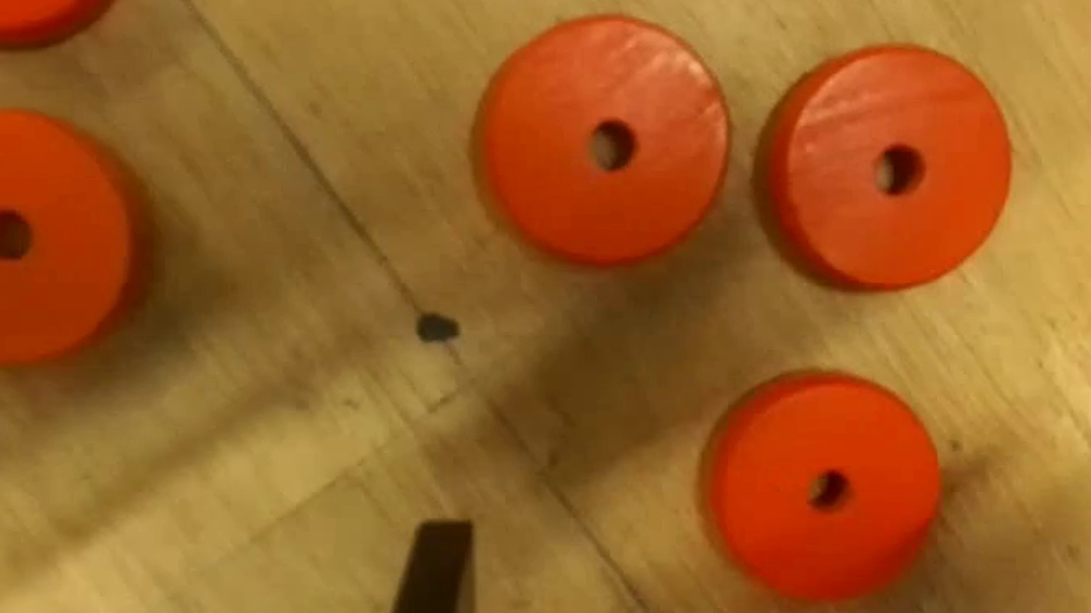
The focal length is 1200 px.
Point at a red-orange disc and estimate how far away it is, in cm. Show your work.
Location: (887, 133)
Endpoints: (774, 206), (1007, 128)
Span in pixels = sqrt((1007 - 774)^2 + (206 - 128)^2) = 246 px
Actual span ≈ 3.7 cm
Distance = focal length * actual span / span in pixels = 1200 * 3.7 / 246 = 18.0 cm
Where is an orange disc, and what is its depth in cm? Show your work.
Location: (604, 120)
Endpoints: (478, 141), (728, 141)
Span in pixels = 728 - 478 = 250 px
Actual span ≈ 3.7 cm
Distance = focal length * actual span / span in pixels = 1200 * 3.7 / 250 = 17.8 cm
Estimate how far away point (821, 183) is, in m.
0.18
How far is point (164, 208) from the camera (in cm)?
18.0
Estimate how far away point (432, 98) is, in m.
0.18
